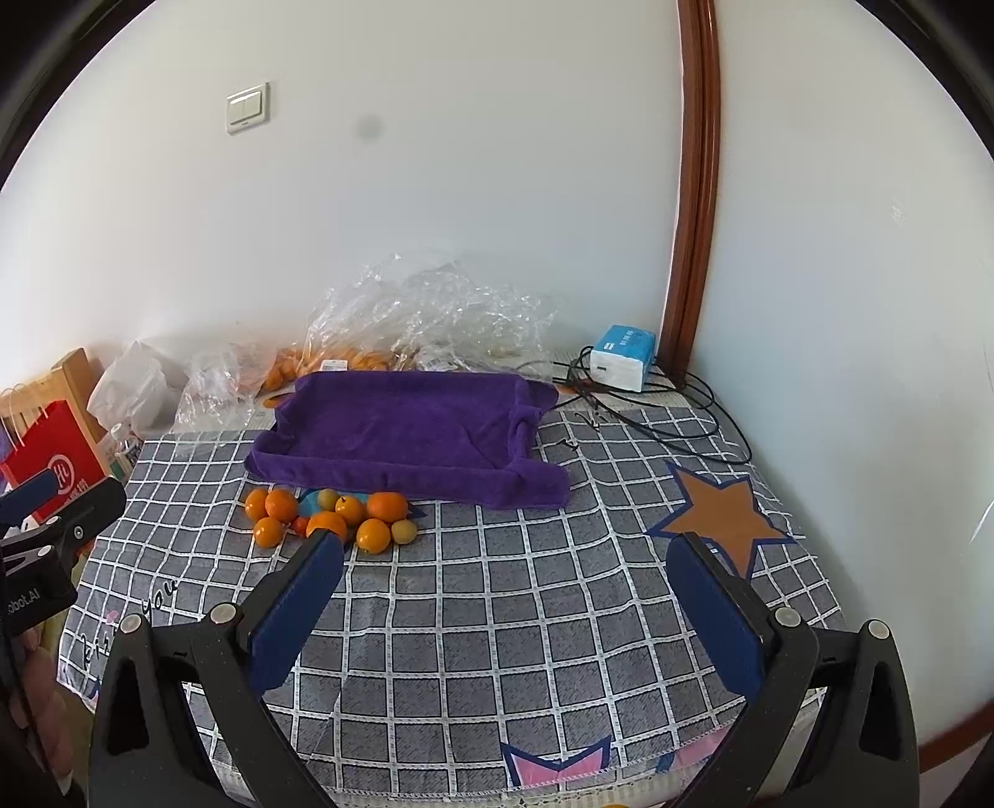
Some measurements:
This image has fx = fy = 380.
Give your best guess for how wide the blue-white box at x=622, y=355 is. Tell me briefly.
Best guess: 3.8 inches.

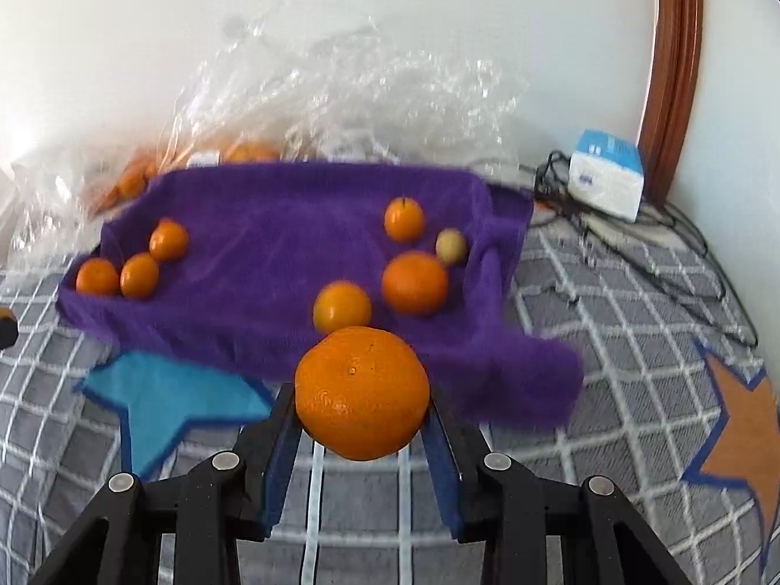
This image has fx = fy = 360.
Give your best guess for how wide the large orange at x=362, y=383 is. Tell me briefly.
Best guess: 1.6 inches.

